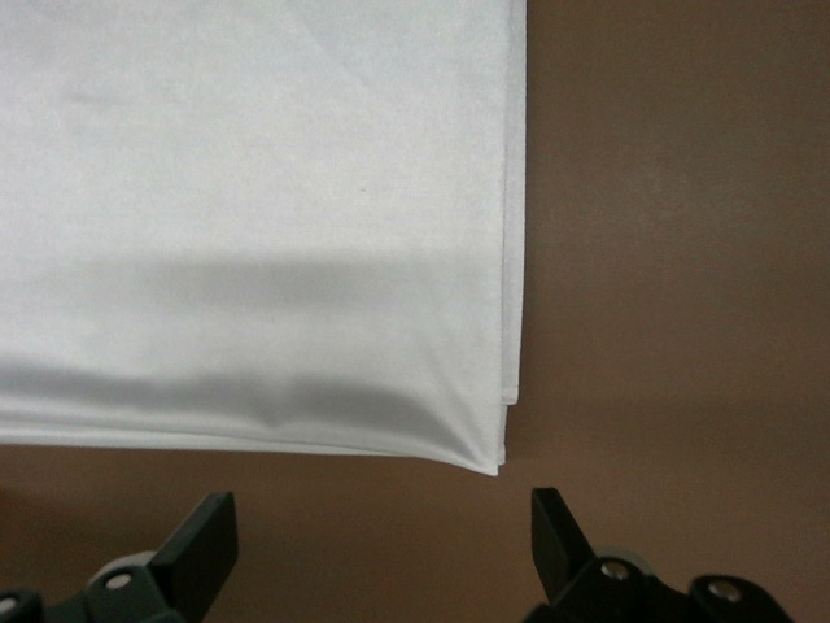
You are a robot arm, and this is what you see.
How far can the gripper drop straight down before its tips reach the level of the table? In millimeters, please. 139
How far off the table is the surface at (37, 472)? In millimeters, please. 0
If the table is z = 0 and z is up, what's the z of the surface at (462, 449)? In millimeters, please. 19
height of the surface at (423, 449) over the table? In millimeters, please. 16
